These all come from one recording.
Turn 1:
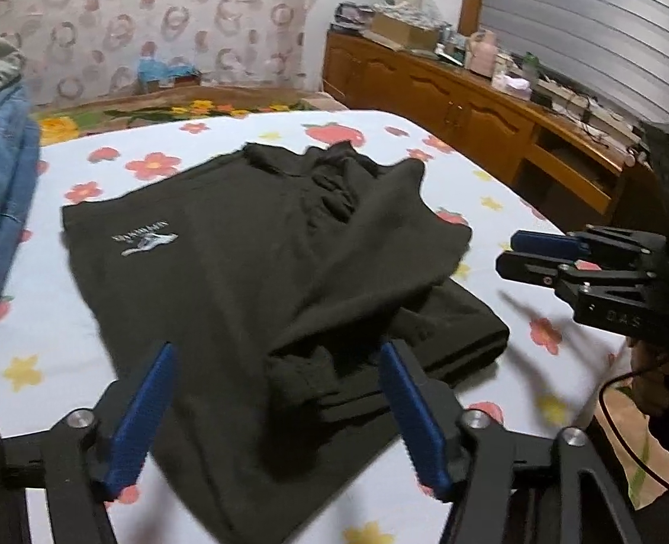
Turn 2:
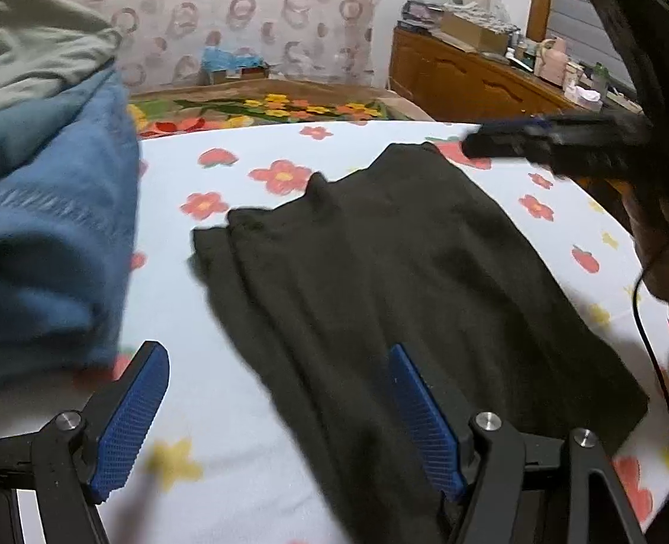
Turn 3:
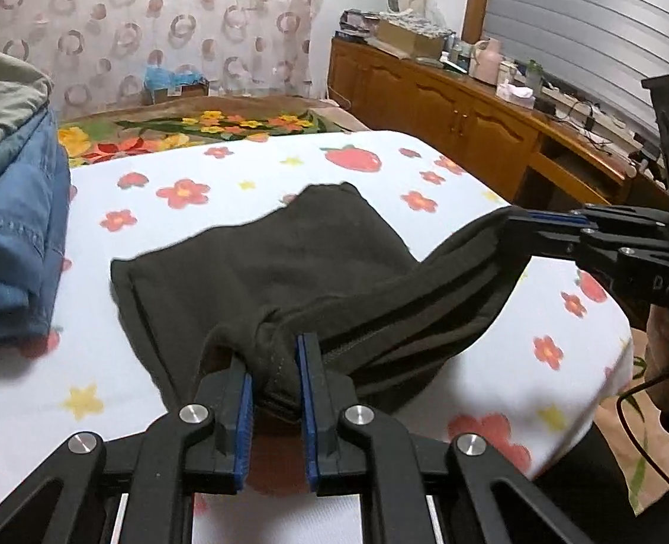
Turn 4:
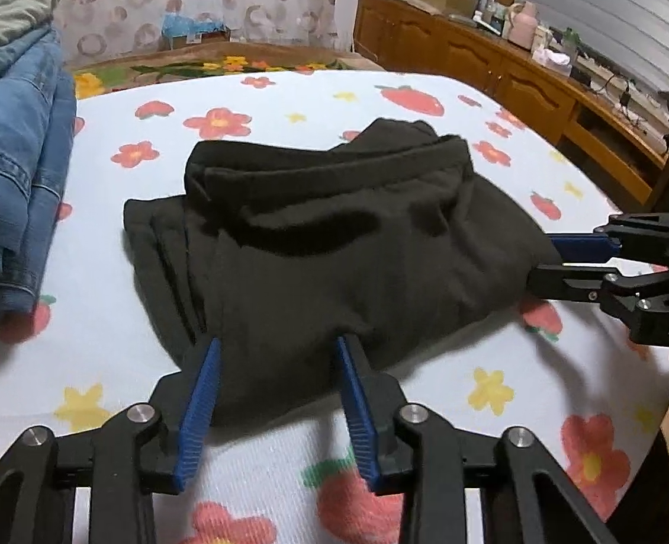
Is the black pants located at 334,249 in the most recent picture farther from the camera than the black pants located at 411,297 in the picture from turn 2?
No

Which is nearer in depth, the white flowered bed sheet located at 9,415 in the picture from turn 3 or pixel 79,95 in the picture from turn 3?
white flowered bed sheet located at 9,415 in the picture from turn 3

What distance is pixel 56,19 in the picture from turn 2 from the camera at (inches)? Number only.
6.5

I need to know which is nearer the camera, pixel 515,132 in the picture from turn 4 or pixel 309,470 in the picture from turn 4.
pixel 309,470 in the picture from turn 4

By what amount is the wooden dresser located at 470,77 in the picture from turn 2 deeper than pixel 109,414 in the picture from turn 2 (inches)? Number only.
57.4

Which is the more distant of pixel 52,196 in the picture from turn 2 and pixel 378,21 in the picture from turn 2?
pixel 378,21 in the picture from turn 2

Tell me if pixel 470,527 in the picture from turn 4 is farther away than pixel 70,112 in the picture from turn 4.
No

